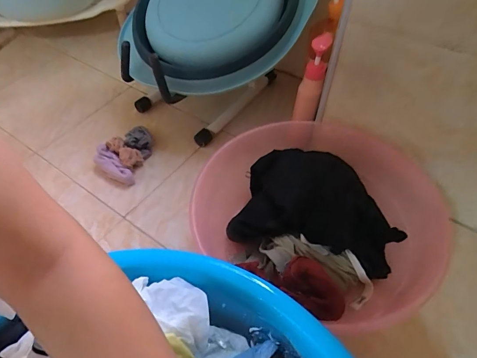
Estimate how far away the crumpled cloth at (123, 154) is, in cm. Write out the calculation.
Edge pixels: (112, 137), (138, 166)
Physical size ≈ 8.3 cm
Apparent size = sqrt((138 - 112)^2 + (166 - 137)^2) = 39 px
Focal length ≈ 340 px
Distance from the camera = focal length * physical size / apparent size = 340 * 8.3 / 39 = 72.4 cm
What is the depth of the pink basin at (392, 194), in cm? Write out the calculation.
Edge pixels: (216, 151), (439, 284)
Physical size ≈ 42.5 cm
Apparent size = sqrt((439 - 216)^2 + (284 - 151)^2) = 260 px
Distance from the camera = focal length * physical size / apparent size = 340 * 42.5 / 260 = 55.6 cm
